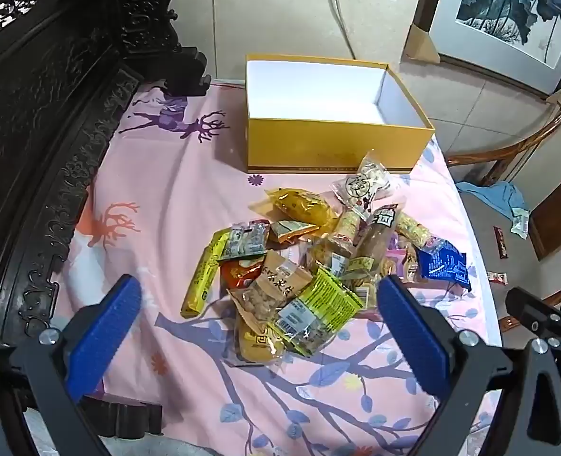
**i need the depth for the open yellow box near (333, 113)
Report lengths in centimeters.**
About 61.4 cm

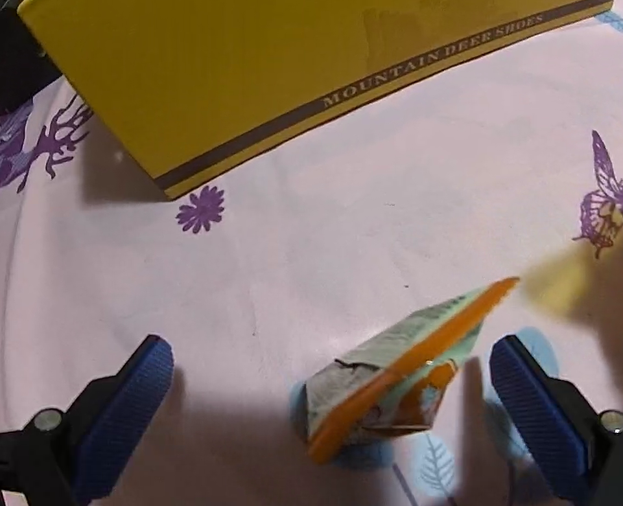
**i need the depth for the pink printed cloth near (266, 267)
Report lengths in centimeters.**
About 16.4 cm

